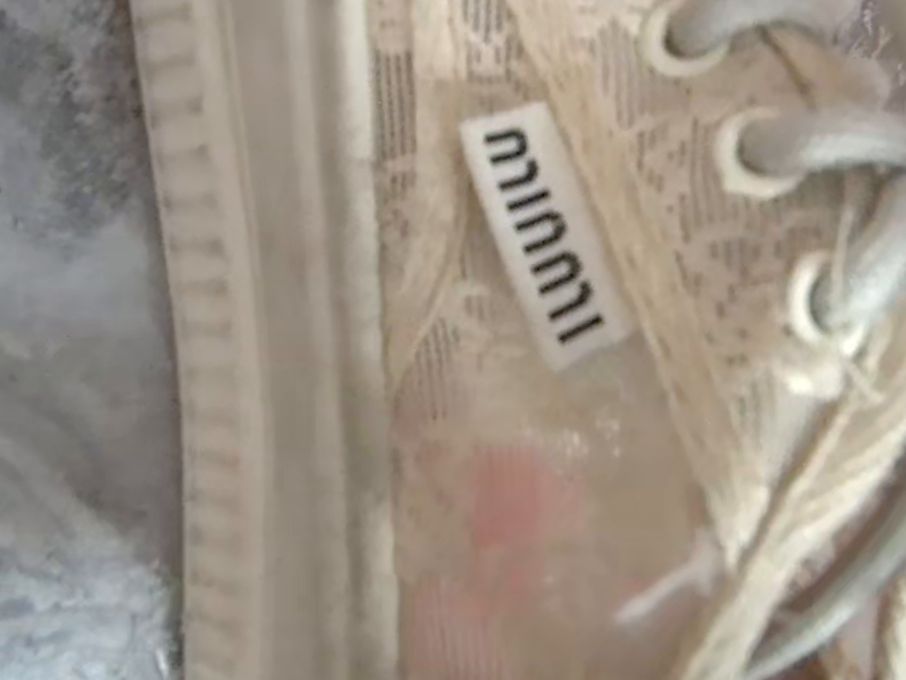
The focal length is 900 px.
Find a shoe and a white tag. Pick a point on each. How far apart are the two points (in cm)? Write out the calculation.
Shoe: at (598, 299), depth ≈ 9.4 cm
White tag: at (544, 232), depth ≈ 9.7 cm
Difference in the image plane ≈ 0.9 cm
Depth difference = 9.7 − 9.4 = 0.3 cm
Total distance = √(difference in the image plane² + depth difference²) = √(0.9² + 0.3²) = 0.9 cm
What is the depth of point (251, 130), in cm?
10.7
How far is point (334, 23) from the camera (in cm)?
10.2
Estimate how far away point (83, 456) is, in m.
0.115
